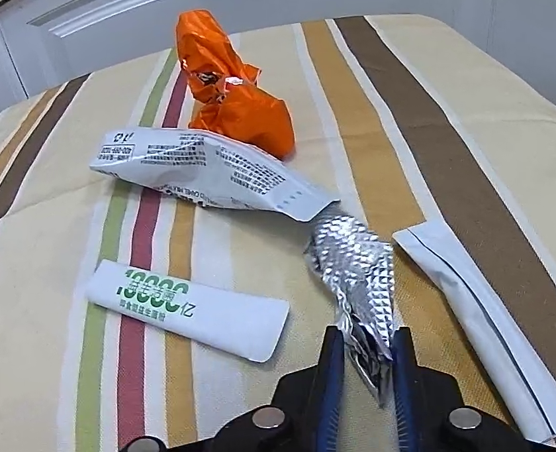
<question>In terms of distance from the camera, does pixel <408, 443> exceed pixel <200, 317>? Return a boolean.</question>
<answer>False</answer>
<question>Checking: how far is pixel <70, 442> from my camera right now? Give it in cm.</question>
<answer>12.4cm.</answer>
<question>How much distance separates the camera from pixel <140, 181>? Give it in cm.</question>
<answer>19.5cm.</answer>
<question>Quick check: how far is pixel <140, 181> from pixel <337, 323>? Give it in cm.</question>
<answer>12.2cm.</answer>
